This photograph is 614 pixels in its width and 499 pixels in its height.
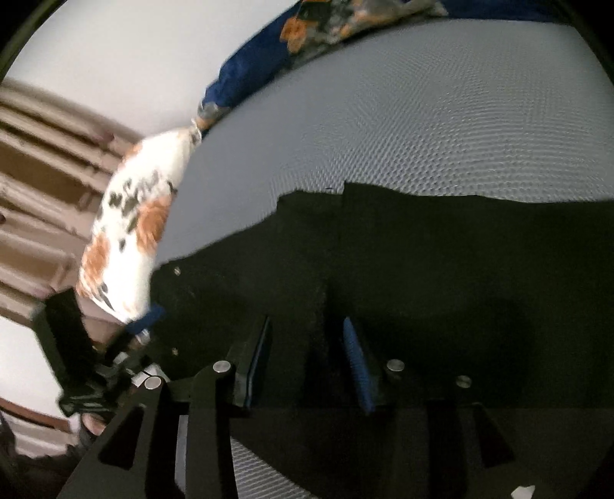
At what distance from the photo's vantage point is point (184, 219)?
42.5cm

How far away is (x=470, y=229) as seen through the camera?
112 mm

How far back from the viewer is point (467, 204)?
11.6 cm

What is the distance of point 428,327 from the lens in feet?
0.37

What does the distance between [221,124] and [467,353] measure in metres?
0.65

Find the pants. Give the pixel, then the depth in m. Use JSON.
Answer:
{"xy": [237, 276], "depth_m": 0.227}

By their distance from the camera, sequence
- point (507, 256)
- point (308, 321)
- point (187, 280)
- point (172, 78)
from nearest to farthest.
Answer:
point (507, 256) → point (308, 321) → point (187, 280) → point (172, 78)

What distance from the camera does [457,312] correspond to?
0.10m

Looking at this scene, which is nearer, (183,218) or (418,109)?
(418,109)

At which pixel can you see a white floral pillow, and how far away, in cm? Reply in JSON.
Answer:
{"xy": [130, 230], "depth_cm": 52.7}

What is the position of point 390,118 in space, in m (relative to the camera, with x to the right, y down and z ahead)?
(0.076, -0.127, 0.174)

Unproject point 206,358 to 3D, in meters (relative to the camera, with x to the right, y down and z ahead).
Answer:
(-0.110, 0.107, 0.228)

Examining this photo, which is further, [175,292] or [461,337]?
[175,292]

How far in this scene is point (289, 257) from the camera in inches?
7.14

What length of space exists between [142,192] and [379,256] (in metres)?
0.69

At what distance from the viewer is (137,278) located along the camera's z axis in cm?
50.6

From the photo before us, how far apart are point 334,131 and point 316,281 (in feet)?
0.52

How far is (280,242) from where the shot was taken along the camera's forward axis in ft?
0.63

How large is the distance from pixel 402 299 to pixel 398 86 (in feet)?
0.69
